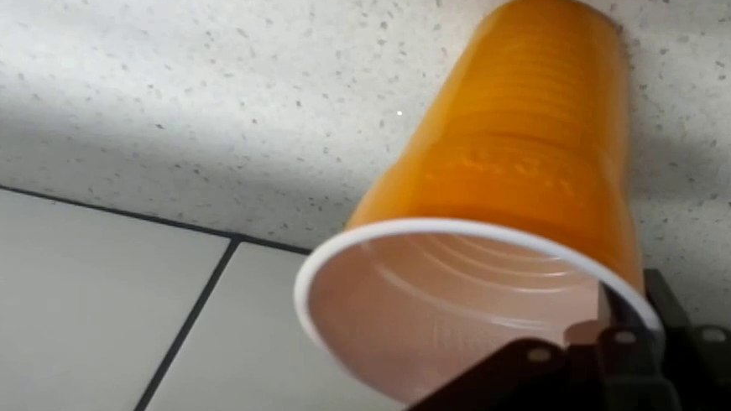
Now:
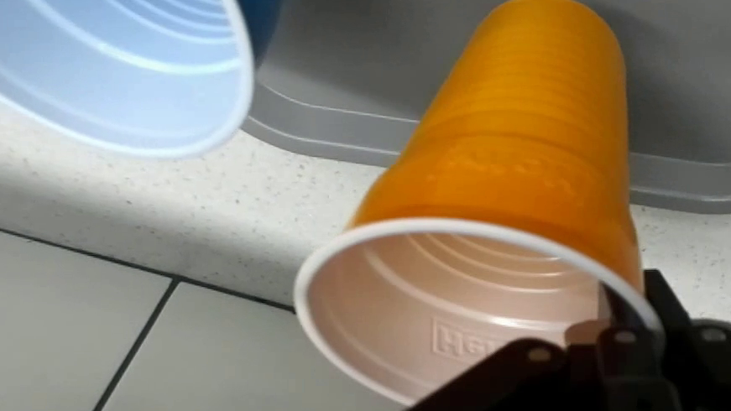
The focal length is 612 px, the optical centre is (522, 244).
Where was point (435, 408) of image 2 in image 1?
on the gripper
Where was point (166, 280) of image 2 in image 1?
[224, 242]
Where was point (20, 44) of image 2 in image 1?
out of view
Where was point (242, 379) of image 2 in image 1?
[325, 363]
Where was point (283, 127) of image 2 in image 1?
out of view
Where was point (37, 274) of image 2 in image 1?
[62, 242]
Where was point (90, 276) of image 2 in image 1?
[127, 241]
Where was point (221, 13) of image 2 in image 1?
out of view
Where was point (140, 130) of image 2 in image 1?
out of view
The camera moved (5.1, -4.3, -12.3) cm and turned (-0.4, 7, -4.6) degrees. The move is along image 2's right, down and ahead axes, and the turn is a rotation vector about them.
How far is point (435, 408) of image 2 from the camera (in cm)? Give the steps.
Same point in image 1: it moves with the camera, so can't triangulate
Depth ≈ 10.3 cm
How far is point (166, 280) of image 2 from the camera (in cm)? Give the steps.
Same point in image 1: (224, 242)
Lens distortion: small
Corrected for the turn = (224, 242) rotated by (0.4, -7, 4.6) degrees = (127, 209)
Parallax in y = 209 - 280 = -71 px
Pixels from centre = 209 - 244 = -35 px
Depth = (focal length * move down - pixels from centre * move ahead) / parallax = (612 * (-4.3) - (-35) * (-12.3)) / (-71) = (-2631.6 - 430.5) / (-71) = -3062.1 / (-71) = 43.1 cm
